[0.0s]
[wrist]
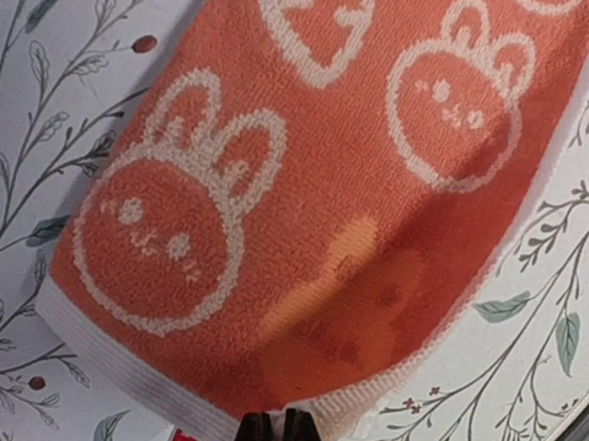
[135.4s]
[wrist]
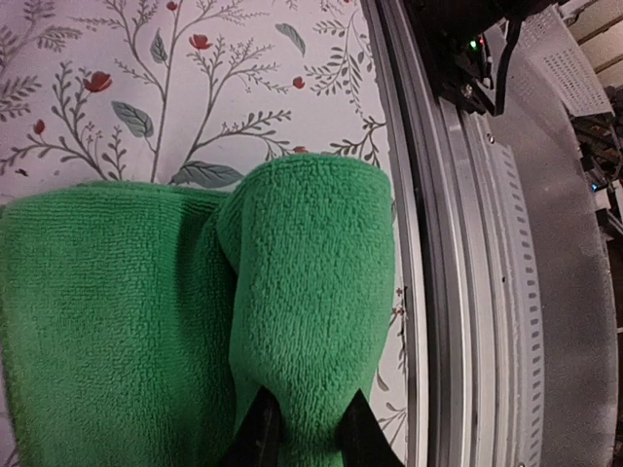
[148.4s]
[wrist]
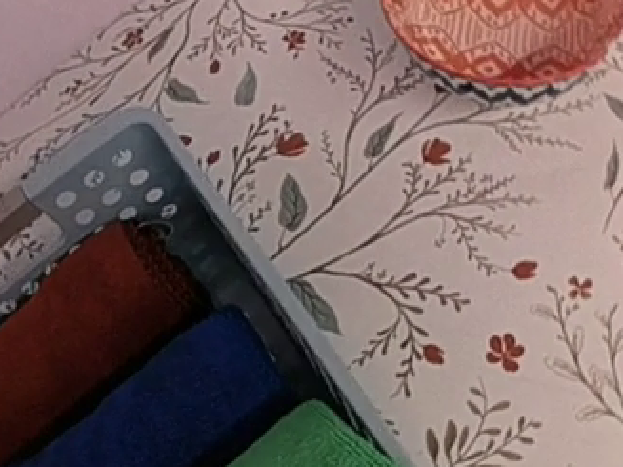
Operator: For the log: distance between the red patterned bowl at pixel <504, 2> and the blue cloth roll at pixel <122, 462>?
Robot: 29.4 centimeters.
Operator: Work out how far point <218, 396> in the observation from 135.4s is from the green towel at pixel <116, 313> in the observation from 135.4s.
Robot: 4.1 centimeters.
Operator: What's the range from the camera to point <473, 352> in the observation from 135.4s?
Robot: 18.2 centimeters.
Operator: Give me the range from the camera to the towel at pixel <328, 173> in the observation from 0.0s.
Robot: 12.2 centimeters.
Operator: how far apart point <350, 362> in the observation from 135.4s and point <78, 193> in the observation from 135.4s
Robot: 9.4 centimeters.
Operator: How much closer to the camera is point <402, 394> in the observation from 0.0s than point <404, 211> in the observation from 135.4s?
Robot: 3.6 centimeters.
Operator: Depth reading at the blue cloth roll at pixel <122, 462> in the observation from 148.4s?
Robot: 21.0 centimeters.
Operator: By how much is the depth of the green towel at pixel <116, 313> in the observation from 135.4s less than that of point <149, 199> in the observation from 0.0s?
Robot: 3.0 centimeters.
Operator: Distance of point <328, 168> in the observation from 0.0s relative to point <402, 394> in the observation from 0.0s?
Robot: 9.0 centimeters.
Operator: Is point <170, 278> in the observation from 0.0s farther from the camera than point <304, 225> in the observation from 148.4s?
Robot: No.
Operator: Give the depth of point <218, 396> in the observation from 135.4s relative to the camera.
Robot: 9.3 centimeters.
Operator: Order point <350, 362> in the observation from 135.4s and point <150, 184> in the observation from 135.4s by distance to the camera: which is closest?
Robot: Point <350, 362> in the observation from 135.4s.
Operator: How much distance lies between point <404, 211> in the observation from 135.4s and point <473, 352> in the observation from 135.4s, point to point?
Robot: 10.1 centimeters.
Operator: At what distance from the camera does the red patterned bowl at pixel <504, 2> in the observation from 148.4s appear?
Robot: 33.1 centimeters.
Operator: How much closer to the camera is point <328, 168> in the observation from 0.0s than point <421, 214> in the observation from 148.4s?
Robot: 18.3 centimeters.
